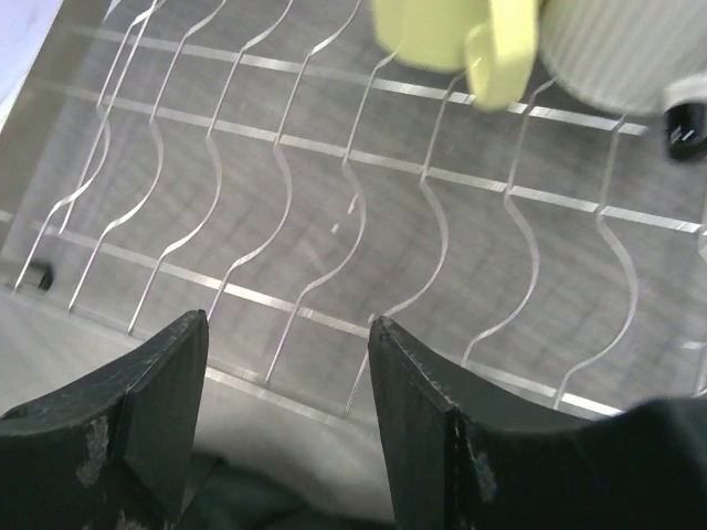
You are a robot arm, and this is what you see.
> From the camera's view, which of left or right makes the statement 'the yellow mug located at (446, 35) lies to the ___ of the white mug located at (644, 57)' untrue?
Options: left | right
right
> Suppose the white mug located at (644, 57) gets flicked horizontally so it leaves the picture as soon as possible. Does it go right or left?
Options: right | left
right
